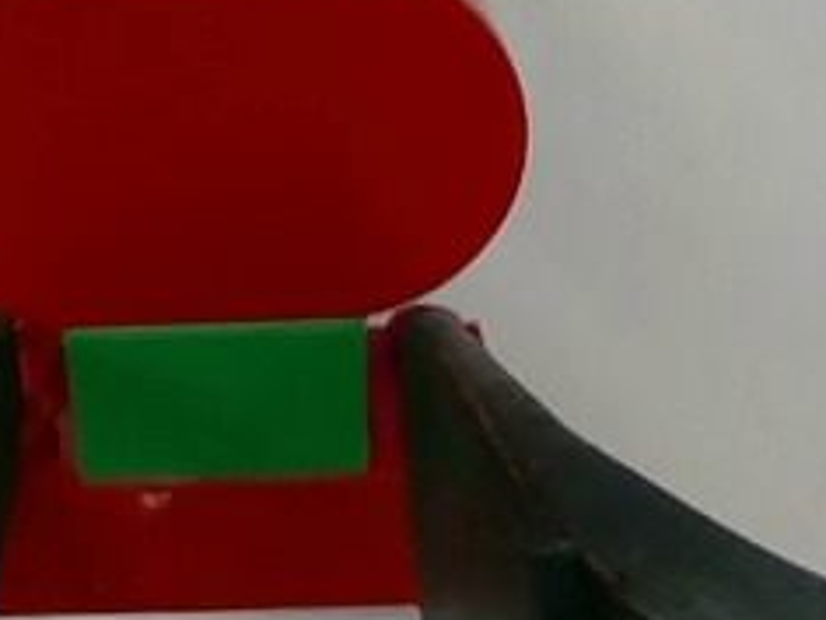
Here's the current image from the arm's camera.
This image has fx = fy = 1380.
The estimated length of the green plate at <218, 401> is 3 cm.
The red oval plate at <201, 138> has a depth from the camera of 14 cm.
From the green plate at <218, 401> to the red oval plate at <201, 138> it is 3 cm.
